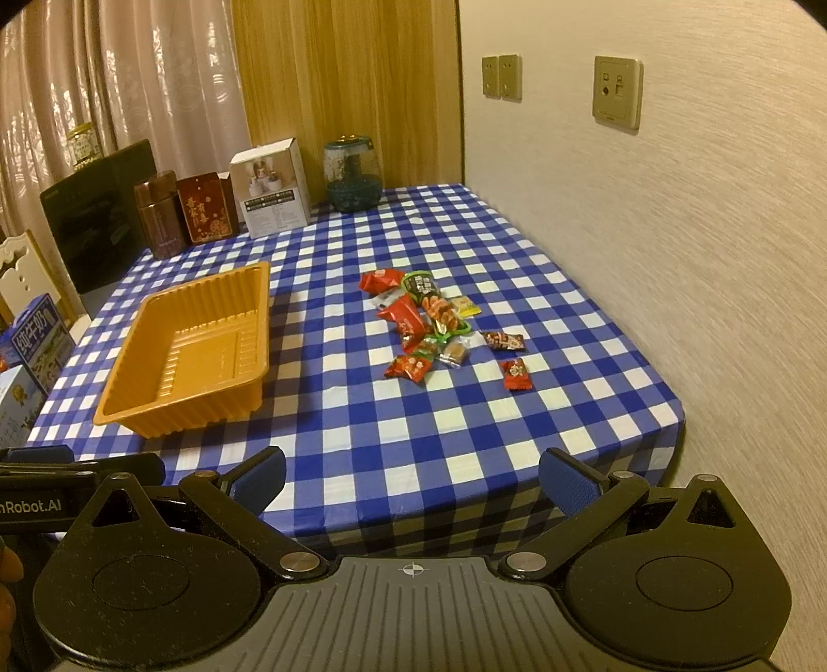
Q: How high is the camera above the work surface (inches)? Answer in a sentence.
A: The camera is 11.4 in above the work surface.
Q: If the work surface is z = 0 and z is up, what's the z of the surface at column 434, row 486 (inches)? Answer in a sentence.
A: Relative to the work surface, the height of the surface at column 434, row 486 is 0.0 in.
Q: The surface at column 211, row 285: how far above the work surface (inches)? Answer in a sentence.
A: Relative to the work surface, the height of the surface at column 211, row 285 is 1.9 in.
